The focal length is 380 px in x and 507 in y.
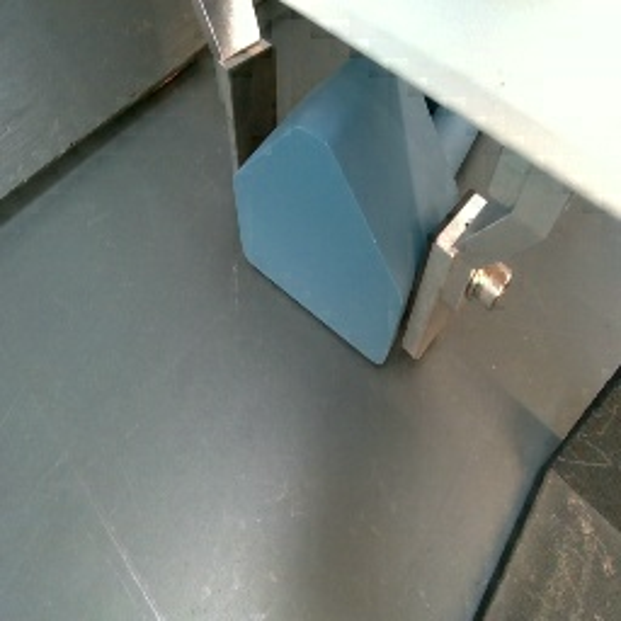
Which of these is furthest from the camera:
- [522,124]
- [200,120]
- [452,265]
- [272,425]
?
[200,120]

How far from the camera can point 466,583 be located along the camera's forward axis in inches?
4.30

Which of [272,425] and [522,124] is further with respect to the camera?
[272,425]

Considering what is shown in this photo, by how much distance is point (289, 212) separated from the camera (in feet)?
0.380

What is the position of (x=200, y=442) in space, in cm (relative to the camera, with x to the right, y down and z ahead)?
(-3.4, 3.3, 12.7)

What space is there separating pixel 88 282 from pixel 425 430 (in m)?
0.136

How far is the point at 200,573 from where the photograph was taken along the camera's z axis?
112 millimetres

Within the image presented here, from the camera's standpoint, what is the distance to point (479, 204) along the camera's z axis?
0.364 ft

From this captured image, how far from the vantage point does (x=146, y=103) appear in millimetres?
195

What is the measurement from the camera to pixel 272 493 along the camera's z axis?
120mm

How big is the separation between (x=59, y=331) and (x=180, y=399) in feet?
0.179

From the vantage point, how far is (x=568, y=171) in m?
0.061

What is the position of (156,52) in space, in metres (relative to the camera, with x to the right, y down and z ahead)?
(-0.072, -0.096, 0.185)

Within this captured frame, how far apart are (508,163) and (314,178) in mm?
48

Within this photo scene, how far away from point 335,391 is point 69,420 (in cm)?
9.3

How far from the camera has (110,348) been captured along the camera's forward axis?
0.463 ft

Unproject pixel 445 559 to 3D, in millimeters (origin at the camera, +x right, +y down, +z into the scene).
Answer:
(42, 55, 112)

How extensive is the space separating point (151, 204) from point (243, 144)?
46 millimetres

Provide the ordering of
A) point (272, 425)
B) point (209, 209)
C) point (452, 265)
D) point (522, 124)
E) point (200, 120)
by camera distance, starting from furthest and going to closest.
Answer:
point (200, 120), point (209, 209), point (272, 425), point (452, 265), point (522, 124)

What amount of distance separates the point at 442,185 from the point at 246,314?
77 millimetres

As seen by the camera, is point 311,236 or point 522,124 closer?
point 522,124

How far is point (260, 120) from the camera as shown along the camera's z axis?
160mm
